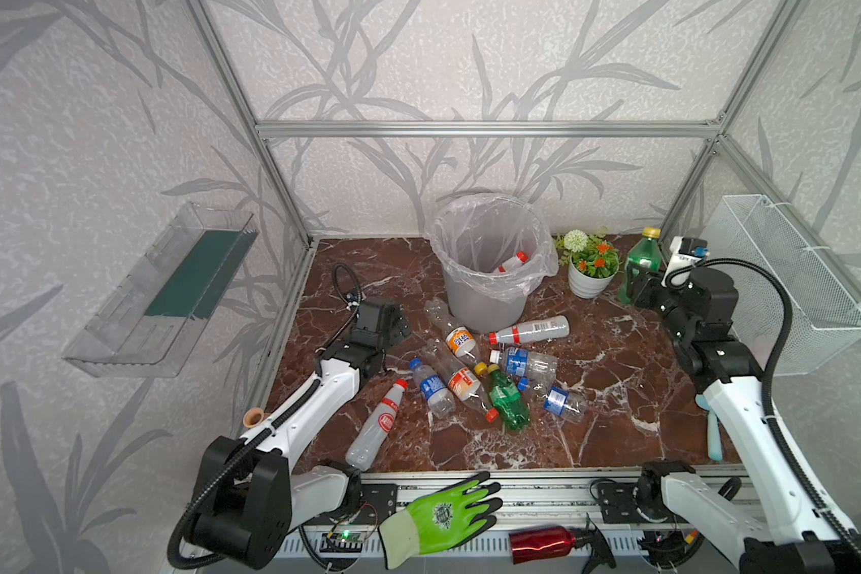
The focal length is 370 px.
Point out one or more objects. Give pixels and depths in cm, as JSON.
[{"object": "small bottle blue cap", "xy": [434, 390], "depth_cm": 85.4}, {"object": "green black work glove", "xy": [463, 510], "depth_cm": 73.2}, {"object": "clear plastic bin liner", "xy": [497, 246], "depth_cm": 102.3}, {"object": "white pot artificial flowers", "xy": [594, 262], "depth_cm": 97.3}, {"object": "green soda bottle", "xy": [505, 394], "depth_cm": 86.2}]
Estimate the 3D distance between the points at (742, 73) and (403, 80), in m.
0.794
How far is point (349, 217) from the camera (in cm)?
120.7
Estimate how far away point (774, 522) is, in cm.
41.4
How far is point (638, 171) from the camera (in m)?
1.093
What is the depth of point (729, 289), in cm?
52.6
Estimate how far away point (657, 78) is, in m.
0.887
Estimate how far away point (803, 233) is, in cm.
72.5
